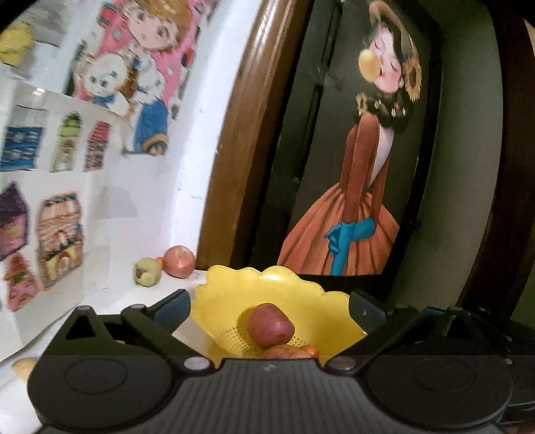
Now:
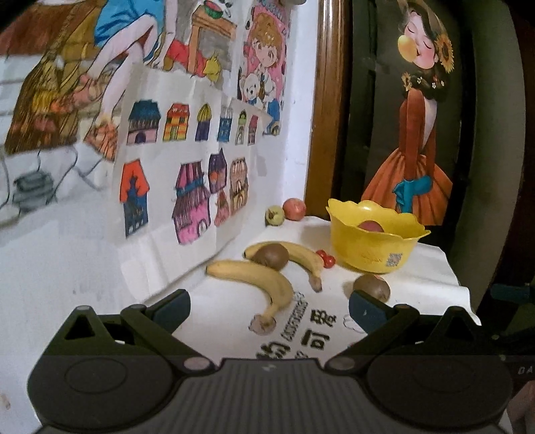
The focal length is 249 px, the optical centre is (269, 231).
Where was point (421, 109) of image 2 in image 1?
[374, 138]
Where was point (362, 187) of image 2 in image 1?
[285, 230]
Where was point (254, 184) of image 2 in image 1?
[103, 233]
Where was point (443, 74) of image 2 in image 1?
[406, 101]
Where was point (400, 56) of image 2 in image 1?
[359, 73]
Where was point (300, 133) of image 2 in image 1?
[201, 155]
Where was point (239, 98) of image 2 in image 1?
[69, 93]
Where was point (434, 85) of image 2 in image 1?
[393, 112]
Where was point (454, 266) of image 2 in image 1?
hidden
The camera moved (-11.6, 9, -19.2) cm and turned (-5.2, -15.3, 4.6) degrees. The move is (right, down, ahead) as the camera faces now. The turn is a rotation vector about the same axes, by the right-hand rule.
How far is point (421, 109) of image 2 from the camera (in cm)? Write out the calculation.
Match in image 1: (374, 138)
Lens distortion: too large to triangulate
Depth ≈ 84.6 cm
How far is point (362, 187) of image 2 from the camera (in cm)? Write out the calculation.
Match in image 1: (285, 230)
Lens distortion: too large to triangulate
Depth ≈ 93.8 cm
